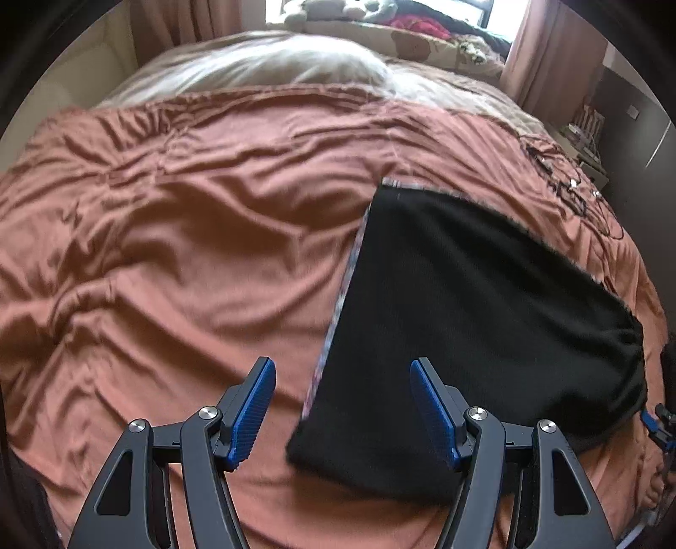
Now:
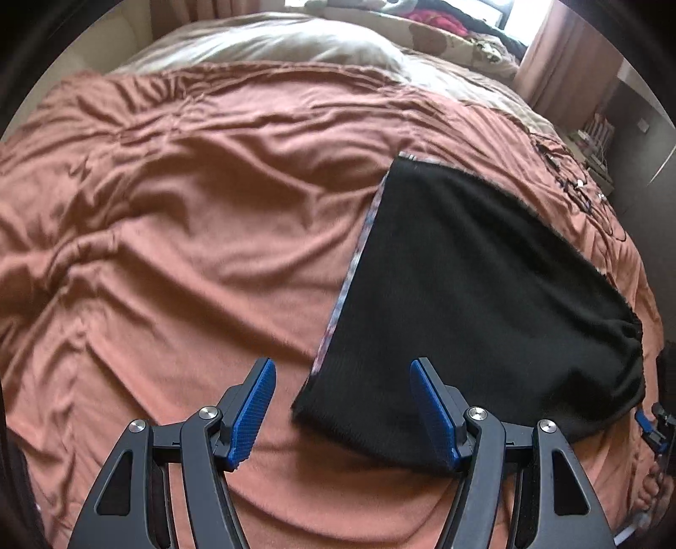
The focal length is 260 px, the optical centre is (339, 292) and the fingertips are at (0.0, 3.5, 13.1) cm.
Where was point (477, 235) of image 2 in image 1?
[464, 262]
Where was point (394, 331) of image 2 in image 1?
[380, 372]
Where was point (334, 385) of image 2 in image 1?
[324, 426]
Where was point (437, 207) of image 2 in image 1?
[421, 237]
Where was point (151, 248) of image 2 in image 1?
[145, 299]
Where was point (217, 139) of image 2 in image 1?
[199, 183]
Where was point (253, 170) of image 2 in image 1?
[236, 215]
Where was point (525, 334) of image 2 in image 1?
[516, 360]
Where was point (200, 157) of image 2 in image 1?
[184, 203]
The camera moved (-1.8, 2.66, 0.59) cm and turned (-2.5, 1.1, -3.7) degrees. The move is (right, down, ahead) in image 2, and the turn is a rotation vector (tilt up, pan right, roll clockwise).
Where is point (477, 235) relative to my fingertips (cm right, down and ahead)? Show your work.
In image 1: (464, 262)
Lens distortion: too large to triangulate
Depth by eye ≈ 23.9 cm
Right of the camera ≈ 14.4 cm
Down from the camera ≈ -6.0 cm
From the fingertips = (right, down, depth) − fingertips = (14.4, -6.0, 23.9) − (0.0, 3.5, 13.1) = (14.4, -9.5, 10.8) cm
Would closing now pinch that exact spot? no
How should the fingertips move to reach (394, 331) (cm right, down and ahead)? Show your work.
In image 1: (380, 372)
Lens distortion: too large to triangulate
Depth by eye ≈ 19.2 cm
Right of the camera = (x − centre x) × depth / focal length = (394 − 339) × 19.2 / 260 = 4.1 cm
Down from the camera = (y − centre y) × depth / focal length = (331 − 292) × 19.2 / 260 = 2.9 cm
From the fingertips = (right, down, depth) − fingertips = (4.1, 2.9, 19.2) − (0.0, 3.5, 13.1) = (4.1, -0.6, 6.1) cm
Would closing now pinch that exact spot? no
